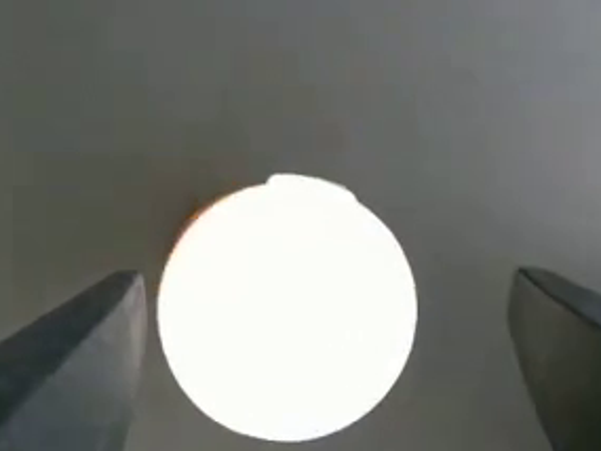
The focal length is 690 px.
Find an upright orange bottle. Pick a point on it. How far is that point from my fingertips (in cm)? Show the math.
Where the fingertips would meet: at (346, 303), depth ≈ 10.9 cm
Upright orange bottle: at (287, 308), depth ≈ 11.6 cm
Ahead = object depth - fingertip depth = 11.6 - 10.9 = 0.7 cm
Right of the fingertips ≈ -0.9 cm
Down from the fingertips ≈ 0.2 cm
Total distance = √(ahead² + right² + down²) = √(0.7² + (-0.9)² + 0.2²) = 1.2 cm
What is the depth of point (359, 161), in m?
0.185
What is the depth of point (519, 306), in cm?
10.4
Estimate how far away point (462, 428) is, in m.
0.190
